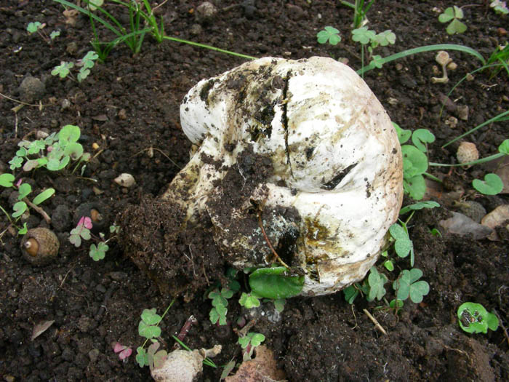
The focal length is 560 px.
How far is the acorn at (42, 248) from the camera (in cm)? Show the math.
Edges: (20, 246), (59, 246)
True span ≈ 2.3 cm
Span in pixels = 59 - 20 = 39 px
Distance from the camera = focal length · true span / span in pixels = 560 · 2.3 / 39 = 33.0 cm
